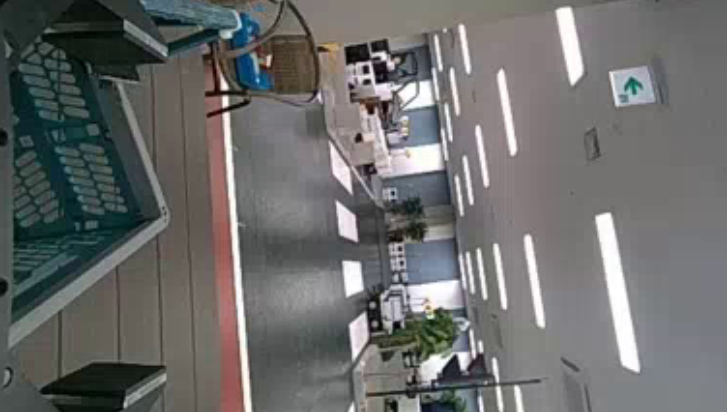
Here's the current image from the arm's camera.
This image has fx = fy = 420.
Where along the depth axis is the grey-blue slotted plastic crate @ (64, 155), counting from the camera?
13.5 inches
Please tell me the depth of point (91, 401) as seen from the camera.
5.4 inches
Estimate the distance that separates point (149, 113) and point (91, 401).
23.0 inches
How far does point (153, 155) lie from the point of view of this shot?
24.7 inches
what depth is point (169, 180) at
26.1 inches
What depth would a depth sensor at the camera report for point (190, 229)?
27.9 inches
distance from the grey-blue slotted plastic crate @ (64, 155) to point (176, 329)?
14.8 inches
